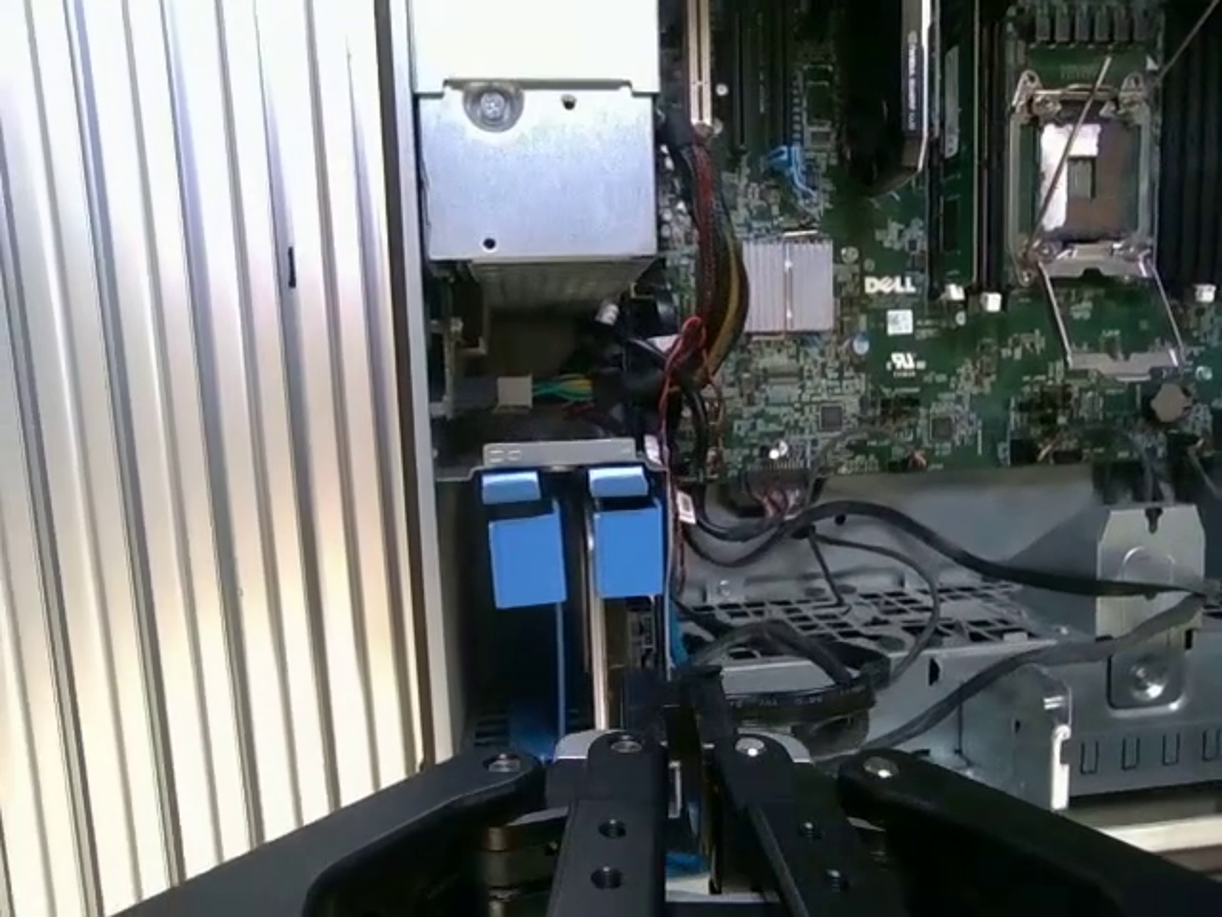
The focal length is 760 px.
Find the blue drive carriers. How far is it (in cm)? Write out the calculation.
Position in the image: (526, 554)
Opposite edges: (516, 472), (532, 605)
Span in the image = √((532 - 516)² + (605 - 472)²) = 134 px
True span ≈ 4.0 cm
Distance = focal length × true span / span in the image = 760 × 4.0 / 134 = 22.7 cm
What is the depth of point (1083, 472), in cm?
40.0
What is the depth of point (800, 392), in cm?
36.6
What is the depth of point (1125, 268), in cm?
37.1
